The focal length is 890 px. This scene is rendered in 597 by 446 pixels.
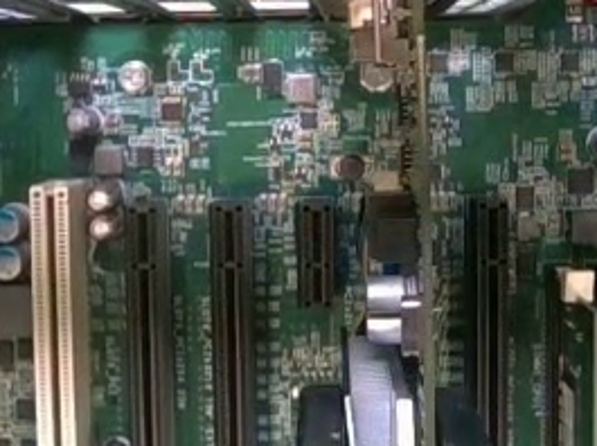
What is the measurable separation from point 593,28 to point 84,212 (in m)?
0.13

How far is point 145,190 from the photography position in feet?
0.71

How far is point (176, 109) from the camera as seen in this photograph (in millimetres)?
214

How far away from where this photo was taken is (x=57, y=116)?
0.22 metres

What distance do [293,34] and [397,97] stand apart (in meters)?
0.03

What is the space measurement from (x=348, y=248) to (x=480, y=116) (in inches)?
1.79

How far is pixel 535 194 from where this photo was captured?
0.703ft

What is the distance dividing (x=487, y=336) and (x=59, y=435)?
0.10 m

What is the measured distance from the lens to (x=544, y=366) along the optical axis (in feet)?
0.72

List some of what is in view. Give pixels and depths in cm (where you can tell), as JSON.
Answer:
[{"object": "green motherboard", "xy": [251, 109], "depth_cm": 21.4}, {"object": "gpu", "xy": [384, 370]}]

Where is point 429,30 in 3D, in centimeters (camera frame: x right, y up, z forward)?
(3.2, 4.7, 21.0)

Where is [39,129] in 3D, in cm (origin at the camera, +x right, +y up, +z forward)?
(-6.3, 2.3, 21.6)

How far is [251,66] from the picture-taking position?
0.21 meters

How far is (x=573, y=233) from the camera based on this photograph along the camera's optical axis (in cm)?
21.3

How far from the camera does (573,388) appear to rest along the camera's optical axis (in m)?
0.22
